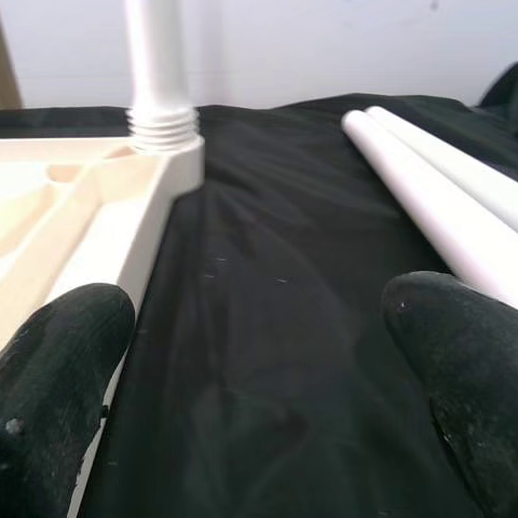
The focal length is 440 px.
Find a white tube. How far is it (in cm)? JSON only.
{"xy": [424, 194], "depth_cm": 25.4}
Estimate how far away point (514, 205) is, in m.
0.24
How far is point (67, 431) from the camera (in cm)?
6.7
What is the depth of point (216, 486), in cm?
13.6
